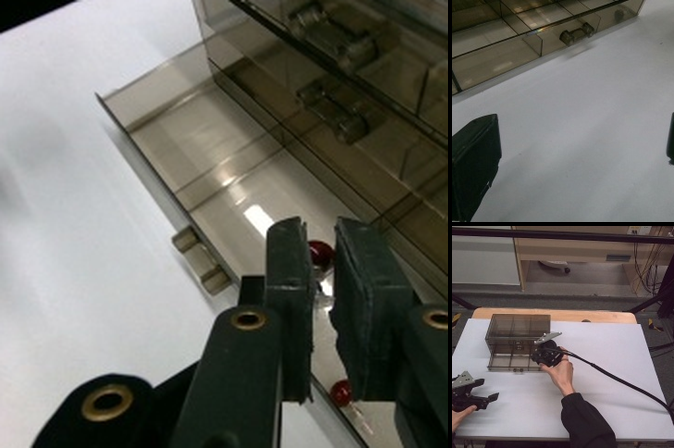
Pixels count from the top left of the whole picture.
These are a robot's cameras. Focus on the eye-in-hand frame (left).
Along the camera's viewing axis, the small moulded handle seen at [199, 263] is 0.184 m out.
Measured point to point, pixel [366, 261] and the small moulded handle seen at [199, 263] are 0.112 m apart.
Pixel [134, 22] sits 0.329 m from the camera.
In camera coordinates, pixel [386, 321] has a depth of 0.071 m.
